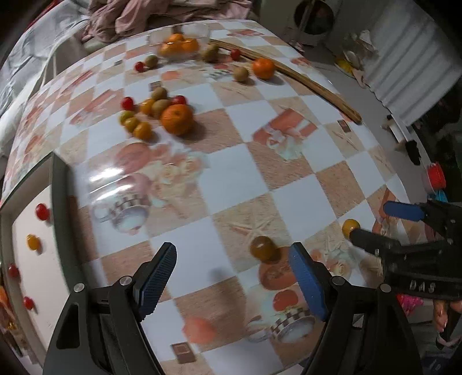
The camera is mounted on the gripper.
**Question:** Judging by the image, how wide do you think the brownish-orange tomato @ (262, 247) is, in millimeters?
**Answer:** Maybe 25 millimeters.

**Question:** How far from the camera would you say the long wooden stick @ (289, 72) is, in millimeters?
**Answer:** It's 252 millimeters away.

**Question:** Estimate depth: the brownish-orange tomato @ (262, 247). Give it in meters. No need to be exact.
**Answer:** The brownish-orange tomato @ (262, 247) sits about 0.15 meters away.

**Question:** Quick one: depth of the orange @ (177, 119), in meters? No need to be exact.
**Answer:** Roughly 0.17 meters from the viewpoint.

